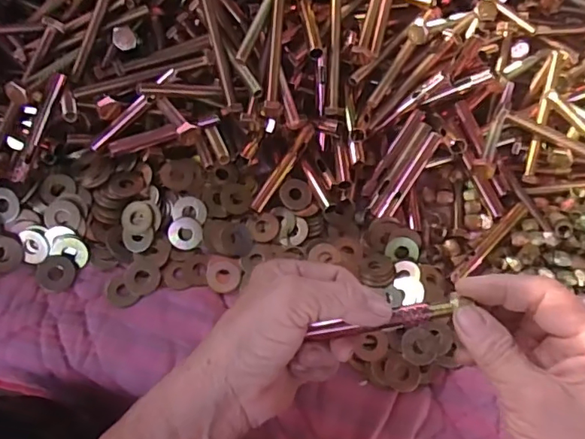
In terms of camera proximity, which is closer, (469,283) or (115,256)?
(469,283)

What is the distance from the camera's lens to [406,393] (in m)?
0.34

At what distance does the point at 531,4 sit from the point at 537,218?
0.20m

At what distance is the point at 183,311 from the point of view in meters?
0.35

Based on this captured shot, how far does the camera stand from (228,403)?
264 millimetres

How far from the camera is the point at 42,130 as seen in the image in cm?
36.7

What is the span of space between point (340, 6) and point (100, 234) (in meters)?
0.26

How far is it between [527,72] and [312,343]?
31.1cm

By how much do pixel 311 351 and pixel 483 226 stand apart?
0.19 m

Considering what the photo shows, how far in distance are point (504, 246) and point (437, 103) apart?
12.9cm

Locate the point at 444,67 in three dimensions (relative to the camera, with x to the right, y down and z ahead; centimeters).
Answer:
(12.1, -12.1, 41.1)

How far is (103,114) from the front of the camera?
0.37 m

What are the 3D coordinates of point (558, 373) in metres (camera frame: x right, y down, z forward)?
(0.126, 0.073, 0.244)

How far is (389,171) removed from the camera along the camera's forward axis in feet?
1.33

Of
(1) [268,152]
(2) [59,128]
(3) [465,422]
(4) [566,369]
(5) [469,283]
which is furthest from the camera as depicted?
(1) [268,152]

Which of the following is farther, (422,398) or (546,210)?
(546,210)

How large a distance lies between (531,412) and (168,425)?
0.17m

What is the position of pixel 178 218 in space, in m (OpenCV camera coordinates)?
(-0.084, -0.001, 0.379)

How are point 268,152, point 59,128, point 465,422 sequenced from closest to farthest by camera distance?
point 465,422 < point 59,128 < point 268,152

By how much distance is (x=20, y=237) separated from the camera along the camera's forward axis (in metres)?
0.36

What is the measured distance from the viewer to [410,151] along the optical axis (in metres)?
0.40

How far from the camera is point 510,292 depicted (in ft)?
0.87

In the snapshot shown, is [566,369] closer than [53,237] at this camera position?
Yes
